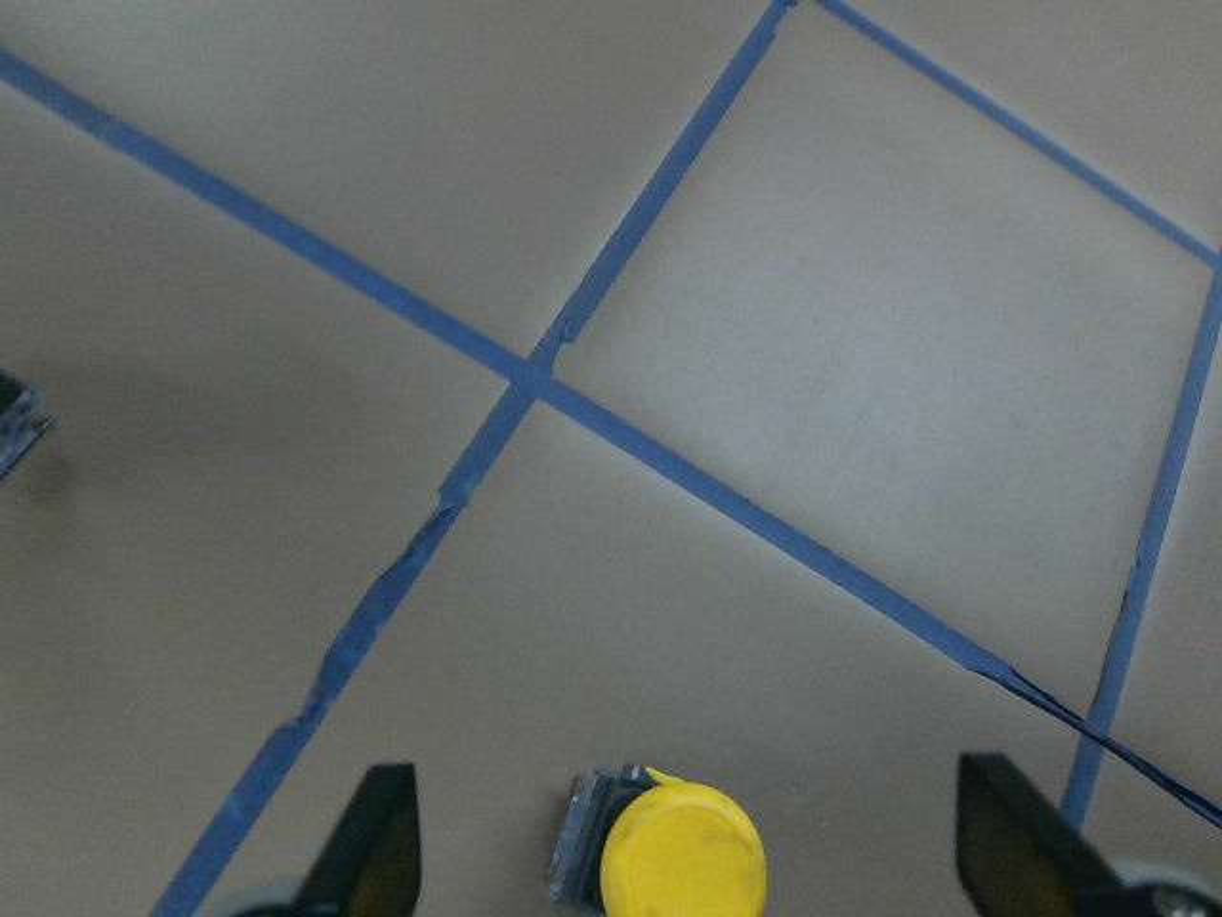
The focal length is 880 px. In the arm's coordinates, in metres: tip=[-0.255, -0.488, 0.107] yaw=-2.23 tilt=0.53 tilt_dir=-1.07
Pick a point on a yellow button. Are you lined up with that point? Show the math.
Yellow button: pixel (684, 851)
Where the gripper would land: (578, 798)
Gap right in the picture ≈ 0.016 m
Gap up in the picture ≈ -0.013 m
Picture right, in the arm's axes = (cos(yaw), sin(yaw)) = (cos(-2.23), sin(-2.23)) = (-0.612, -0.790)
Picture up, in the arm's axes = (-sin(yaw), cos(yaw)) = (0.790, -0.612)
Move = gap right × picture right + gap up × picture up = 0.016 × (-0.612, -0.790) + (-0.013) × (0.790, -0.612) = (-0.020, -0.005) m
New position = tip + move = (-0.255, -0.488) + (-0.020, -0.005) = (-0.275, -0.493) m
Length of the move = √((-0.020)² + (-0.005)²) = 0.021 m
Lined up (within 0.02 m)? 0.021 ≥ 0.02, so no
